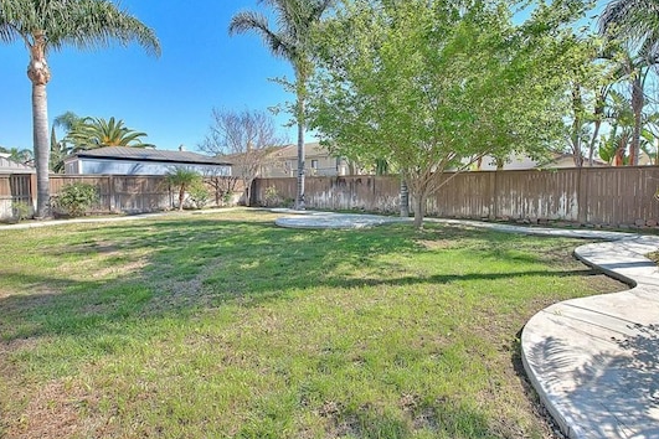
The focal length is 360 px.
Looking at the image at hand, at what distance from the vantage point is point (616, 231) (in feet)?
29.6

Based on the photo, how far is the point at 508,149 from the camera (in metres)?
8.07

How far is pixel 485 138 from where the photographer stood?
7.71 m

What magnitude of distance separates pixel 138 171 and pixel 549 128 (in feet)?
70.0

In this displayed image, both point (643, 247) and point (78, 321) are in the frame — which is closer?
point (78, 321)

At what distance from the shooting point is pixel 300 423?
219 centimetres

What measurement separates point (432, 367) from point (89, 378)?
255 cm

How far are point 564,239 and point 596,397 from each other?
682 centimetres

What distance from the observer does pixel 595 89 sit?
791 centimetres

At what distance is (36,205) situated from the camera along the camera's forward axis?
46.3ft

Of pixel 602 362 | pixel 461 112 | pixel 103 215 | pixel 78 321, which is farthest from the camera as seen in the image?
pixel 103 215

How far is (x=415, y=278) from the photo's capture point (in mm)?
5097

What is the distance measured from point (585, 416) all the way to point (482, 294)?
7.38 ft

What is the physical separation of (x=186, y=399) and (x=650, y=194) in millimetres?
11408

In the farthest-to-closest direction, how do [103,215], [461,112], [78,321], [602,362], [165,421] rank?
[103,215]
[461,112]
[78,321]
[602,362]
[165,421]

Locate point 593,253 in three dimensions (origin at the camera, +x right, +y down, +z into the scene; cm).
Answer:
(480, 61, 628)

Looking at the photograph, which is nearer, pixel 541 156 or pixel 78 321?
pixel 78 321

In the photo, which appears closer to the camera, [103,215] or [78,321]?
[78,321]

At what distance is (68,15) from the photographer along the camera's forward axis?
12.5m

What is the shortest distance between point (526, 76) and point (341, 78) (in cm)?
404

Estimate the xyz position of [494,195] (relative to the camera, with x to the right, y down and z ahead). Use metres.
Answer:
(5.69, -0.85, 11.97)

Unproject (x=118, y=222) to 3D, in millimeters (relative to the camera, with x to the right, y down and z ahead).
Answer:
(-7444, 77, 13015)

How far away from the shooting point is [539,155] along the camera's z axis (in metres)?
8.49
